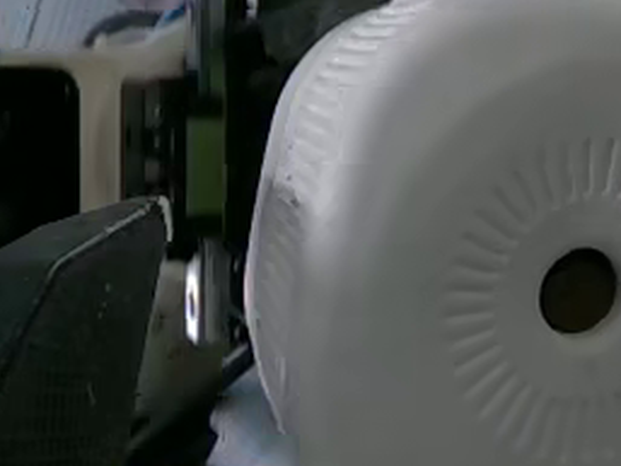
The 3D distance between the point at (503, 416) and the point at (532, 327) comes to 1 cm.
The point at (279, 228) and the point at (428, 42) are 3 cm apart.
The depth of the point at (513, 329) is 9 cm.
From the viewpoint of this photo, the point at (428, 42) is 8 cm away.
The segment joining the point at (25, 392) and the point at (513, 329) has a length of 4 cm.
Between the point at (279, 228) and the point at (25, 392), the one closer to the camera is the point at (25, 392).
